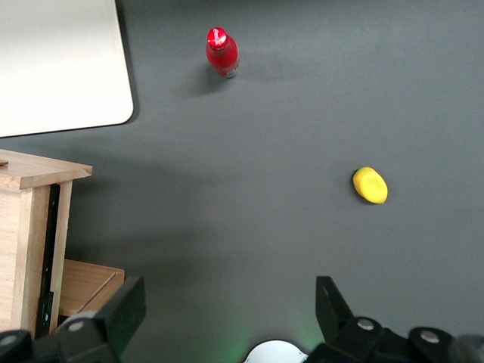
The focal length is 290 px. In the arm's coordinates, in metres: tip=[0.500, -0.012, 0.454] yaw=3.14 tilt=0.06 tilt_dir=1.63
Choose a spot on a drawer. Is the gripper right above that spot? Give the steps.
Drawer: at (34, 173)
Spot straight below the gripper: (240, 166)
Error right in the picture ≈ -0.243 m
Error up in the picture ≈ 0.033 m (measured parallel to the ground, though from here the point appears below the landing spot)
Picture right, in the arm's axes = (cos(yaw), sin(yaw)) = (cos(3.14), sin(3.14)) = (-1.000, 0.002)
Picture up, in the arm's axes = (-sin(yaw), cos(yaw)) = (-0.002, -1.000)
Move = error right × picture right + error up × picture up = -0.243 × (-1.000, 0.002) + 0.033 × (-0.002, -1.000) = (0.243, -0.033) m
Goal = tip + move = (0.500, -0.012) + (0.243, -0.033) = (0.743, -0.045) m
Length of the move = √(0.243² + (-0.033)²) = 0.245 m
Lined up (within 0.02 m)? 0.245 ≥ 0.02, so no
